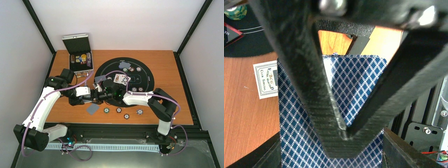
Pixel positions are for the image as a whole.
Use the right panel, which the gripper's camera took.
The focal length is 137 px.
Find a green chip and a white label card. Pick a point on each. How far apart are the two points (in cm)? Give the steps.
Green chip: at (236, 12), depth ≈ 24.2 cm
White label card: at (265, 79), depth ≈ 24.8 cm
Gap across the image ≈ 13.1 cm
Depth gap = 24.8 − 24.2 = 0.6 cm
Distance = √(gap across the image² + depth gap²) = √(13.1² + 0.6²) = 13.1 cm
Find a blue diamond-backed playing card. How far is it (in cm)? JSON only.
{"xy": [359, 84], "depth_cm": 7.8}
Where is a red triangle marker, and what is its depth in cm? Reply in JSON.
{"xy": [231, 33], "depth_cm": 25.6}
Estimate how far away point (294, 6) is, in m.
0.03
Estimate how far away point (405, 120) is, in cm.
27.3
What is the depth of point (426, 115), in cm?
27.0
